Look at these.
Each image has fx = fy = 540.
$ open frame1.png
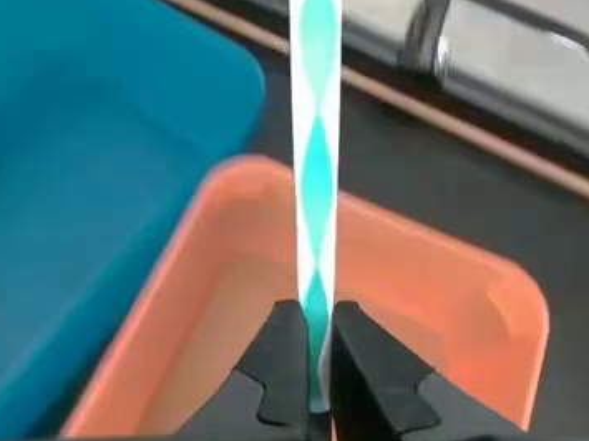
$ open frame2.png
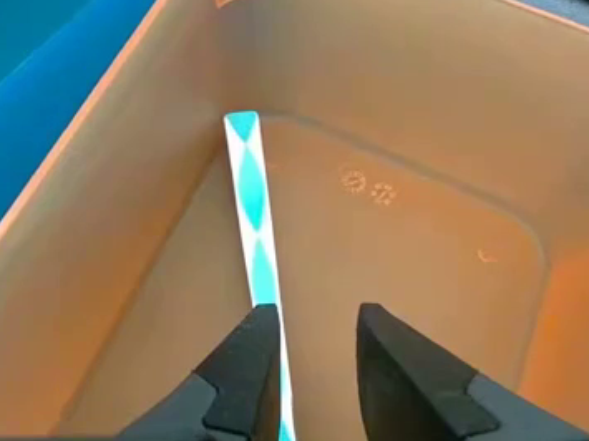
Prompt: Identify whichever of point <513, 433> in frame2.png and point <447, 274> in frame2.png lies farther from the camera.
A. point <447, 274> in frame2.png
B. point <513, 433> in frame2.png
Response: A

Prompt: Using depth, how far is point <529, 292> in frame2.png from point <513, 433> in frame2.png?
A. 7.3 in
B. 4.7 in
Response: B

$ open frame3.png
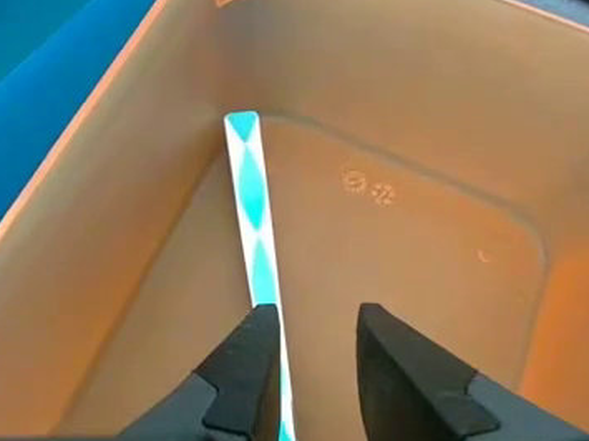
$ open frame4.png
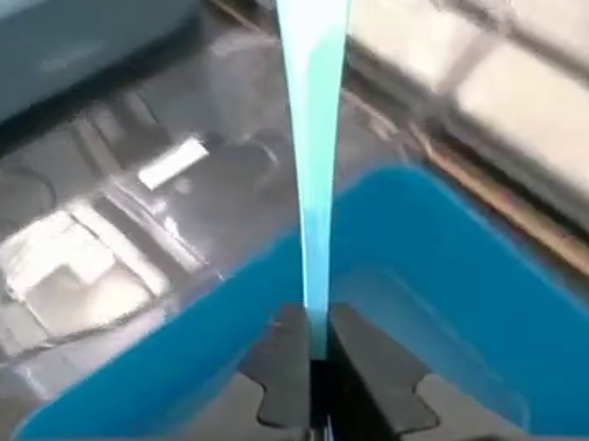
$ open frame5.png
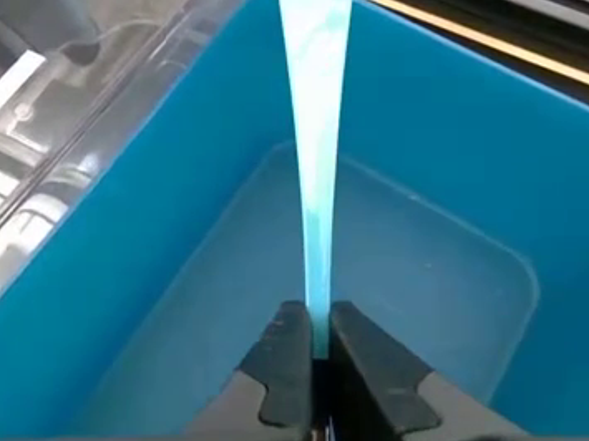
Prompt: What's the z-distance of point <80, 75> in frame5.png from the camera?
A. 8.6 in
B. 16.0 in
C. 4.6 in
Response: A

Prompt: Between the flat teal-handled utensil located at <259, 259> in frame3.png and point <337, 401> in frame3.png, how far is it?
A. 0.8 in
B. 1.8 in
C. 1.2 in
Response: B

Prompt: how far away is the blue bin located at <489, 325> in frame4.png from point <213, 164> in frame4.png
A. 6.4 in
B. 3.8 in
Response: A

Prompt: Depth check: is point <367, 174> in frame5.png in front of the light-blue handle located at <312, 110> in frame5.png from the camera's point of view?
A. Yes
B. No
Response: B

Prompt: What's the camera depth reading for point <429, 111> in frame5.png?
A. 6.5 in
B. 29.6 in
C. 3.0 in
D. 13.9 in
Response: A

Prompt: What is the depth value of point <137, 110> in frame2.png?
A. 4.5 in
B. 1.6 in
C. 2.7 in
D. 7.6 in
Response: A

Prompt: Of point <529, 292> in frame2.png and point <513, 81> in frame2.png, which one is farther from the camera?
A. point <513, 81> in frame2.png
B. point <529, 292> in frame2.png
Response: B

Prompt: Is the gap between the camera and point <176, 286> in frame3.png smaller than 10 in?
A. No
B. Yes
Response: B

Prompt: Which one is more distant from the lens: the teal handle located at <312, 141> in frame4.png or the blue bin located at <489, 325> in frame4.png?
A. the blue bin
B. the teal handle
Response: A

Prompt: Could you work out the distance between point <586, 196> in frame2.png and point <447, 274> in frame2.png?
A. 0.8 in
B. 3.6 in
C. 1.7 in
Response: C

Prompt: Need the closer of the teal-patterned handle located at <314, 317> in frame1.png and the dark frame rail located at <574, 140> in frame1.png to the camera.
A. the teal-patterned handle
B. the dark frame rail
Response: A

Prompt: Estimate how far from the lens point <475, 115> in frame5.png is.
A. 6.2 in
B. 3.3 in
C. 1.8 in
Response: A

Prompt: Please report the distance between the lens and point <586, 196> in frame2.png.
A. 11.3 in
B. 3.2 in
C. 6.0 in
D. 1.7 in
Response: C

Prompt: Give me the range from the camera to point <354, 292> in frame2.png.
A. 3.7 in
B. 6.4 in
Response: B

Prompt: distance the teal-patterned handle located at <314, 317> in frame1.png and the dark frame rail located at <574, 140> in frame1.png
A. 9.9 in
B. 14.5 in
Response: A

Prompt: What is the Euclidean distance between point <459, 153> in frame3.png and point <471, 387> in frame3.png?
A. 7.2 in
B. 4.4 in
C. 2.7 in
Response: B

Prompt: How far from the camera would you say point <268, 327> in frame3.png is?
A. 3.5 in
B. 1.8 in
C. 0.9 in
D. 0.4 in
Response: A

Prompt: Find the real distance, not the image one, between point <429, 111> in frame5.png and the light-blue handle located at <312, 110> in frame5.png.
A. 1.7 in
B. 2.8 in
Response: B

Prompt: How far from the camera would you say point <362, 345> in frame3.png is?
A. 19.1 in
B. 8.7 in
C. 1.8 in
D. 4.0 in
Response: D

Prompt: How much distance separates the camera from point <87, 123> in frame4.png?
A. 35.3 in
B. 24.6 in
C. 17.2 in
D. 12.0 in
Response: D

